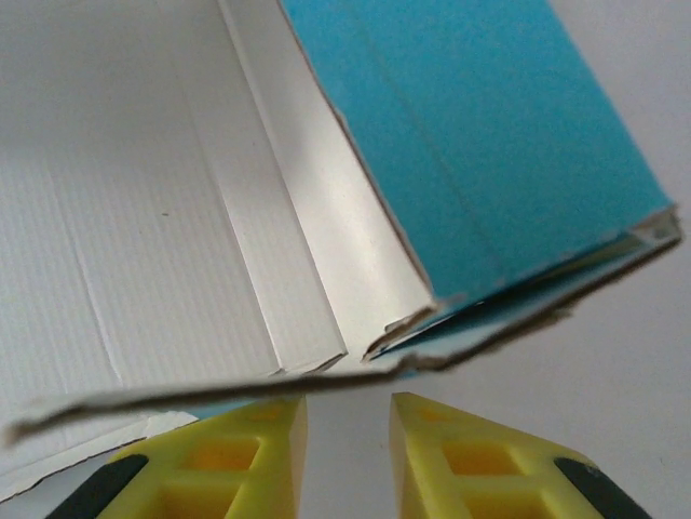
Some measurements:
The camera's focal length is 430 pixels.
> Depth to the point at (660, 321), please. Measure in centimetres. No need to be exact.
16 cm
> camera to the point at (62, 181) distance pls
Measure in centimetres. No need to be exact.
18 cm
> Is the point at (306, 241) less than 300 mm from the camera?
Yes
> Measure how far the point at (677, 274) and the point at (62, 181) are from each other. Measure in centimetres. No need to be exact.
26 cm
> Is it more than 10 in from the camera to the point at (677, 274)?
No
